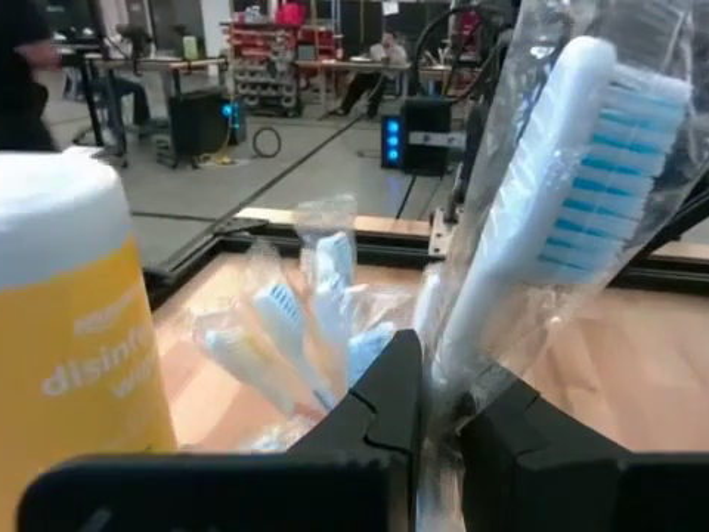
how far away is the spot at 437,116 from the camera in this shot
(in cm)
40.3 cm
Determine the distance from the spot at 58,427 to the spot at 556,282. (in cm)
17.9 cm
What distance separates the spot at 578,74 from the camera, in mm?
62 mm
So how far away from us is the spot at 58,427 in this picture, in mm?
174 mm
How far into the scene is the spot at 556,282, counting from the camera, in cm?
6.9 cm
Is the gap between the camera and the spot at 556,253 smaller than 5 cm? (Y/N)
N
